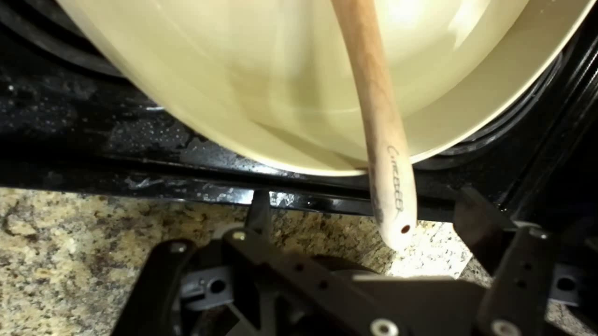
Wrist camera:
The wooden spatula at pixel (376, 102) — depth, in centimetres?
=> 14.9
What's the length of the vector from the wooden spatula at pixel (376, 102) to point (505, 130), in centimetres?
=> 21.9
What distance separates point (364, 269) from the camera, in centimetres?
=> 36.1
Guess how far point (26, 235) is from the lens. Report lengths in centimetres.
=> 24.1
How far off is point (441, 52) from whoever took this picture, in centimetres?
=> 22.0
What's the depth to point (67, 16), in centimetres?
=> 14.6
